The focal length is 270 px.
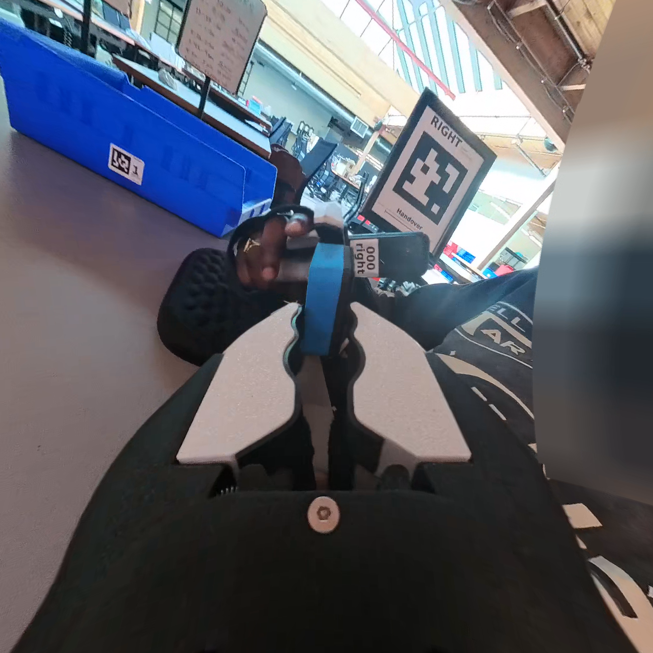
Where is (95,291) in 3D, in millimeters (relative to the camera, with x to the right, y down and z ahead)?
(-174, -26, 206)

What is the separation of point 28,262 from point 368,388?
10.33 inches

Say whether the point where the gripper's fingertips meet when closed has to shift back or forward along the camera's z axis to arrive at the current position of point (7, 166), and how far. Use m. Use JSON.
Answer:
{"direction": "forward", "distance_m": 0.128}

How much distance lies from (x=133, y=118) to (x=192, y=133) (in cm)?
20.3

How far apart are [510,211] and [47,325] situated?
6204 mm

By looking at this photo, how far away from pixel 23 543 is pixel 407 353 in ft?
0.509

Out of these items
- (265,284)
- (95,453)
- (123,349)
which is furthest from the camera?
(265,284)

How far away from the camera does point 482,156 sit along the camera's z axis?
2.218 feet

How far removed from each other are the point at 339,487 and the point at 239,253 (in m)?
0.198

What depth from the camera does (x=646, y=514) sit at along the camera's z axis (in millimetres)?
184

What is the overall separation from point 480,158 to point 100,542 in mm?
880

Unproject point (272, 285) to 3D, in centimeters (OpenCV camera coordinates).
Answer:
(-4.9, -3.7, 24.8)

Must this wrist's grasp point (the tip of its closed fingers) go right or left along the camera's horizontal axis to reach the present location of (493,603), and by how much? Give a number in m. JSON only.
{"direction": "right", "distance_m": 0.025}

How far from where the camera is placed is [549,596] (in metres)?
0.040

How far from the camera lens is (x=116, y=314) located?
200 millimetres

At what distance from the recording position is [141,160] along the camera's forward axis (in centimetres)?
33.9

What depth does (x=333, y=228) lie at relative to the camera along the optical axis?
15.3cm

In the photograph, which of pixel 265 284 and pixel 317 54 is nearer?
pixel 265 284

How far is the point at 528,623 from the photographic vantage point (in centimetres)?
3.8

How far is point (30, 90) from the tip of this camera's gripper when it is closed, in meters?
0.448

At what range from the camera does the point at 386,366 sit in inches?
3.47

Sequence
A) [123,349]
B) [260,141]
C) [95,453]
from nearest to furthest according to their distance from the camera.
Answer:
[95,453]
[123,349]
[260,141]

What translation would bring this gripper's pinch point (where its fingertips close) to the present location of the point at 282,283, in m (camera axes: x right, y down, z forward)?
(-0.040, -0.030, 0.107)

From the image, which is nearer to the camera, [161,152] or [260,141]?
[161,152]

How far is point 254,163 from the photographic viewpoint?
0.508m

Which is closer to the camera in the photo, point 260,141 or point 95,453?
point 95,453

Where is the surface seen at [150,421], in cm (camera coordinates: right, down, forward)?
(-4.6, 2.5, 7.1)
